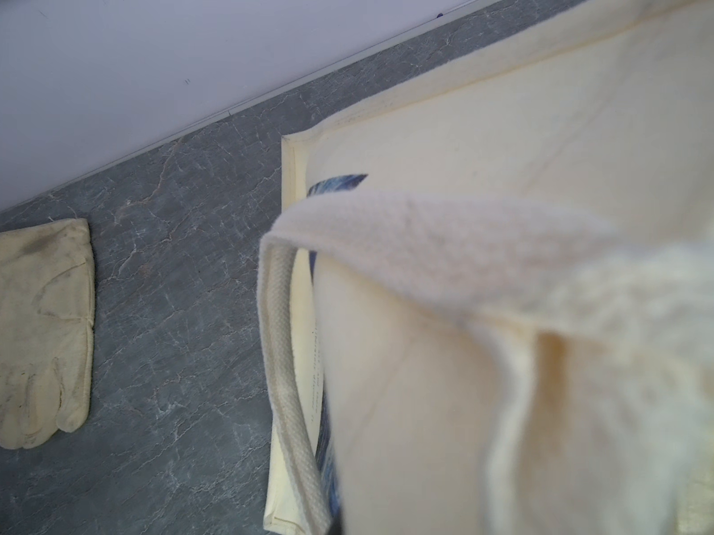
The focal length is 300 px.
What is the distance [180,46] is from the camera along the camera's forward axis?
1.168 feet

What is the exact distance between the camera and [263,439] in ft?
1.104

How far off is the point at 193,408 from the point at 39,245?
0.292 meters

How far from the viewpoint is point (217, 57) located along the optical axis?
0.380m

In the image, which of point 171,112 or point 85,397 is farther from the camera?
point 171,112

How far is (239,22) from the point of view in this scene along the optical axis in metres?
0.353

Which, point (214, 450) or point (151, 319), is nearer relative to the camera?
point (214, 450)

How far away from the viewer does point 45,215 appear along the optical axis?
1.432 feet

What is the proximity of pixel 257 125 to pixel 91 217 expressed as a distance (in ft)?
0.820

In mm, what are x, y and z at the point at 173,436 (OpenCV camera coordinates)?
(-204, 177, 352)

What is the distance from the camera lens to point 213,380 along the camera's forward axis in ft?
1.173

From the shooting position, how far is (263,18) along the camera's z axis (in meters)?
0.357

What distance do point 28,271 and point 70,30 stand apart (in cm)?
28.0

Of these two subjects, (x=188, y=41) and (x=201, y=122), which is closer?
(x=188, y=41)

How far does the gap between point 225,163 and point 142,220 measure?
0.422 feet

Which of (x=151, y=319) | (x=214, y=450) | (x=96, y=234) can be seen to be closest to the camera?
(x=214, y=450)

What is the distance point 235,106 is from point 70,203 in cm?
25.7

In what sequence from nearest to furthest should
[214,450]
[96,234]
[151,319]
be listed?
1. [214,450]
2. [151,319]
3. [96,234]

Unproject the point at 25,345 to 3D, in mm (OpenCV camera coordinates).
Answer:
(-401, 89, 393)

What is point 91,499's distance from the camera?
1.152 feet

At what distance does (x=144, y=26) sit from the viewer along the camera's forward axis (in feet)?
1.079

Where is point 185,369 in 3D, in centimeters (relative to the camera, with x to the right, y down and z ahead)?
(-19.8, 11.2, 36.5)

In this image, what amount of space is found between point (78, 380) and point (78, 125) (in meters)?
0.293
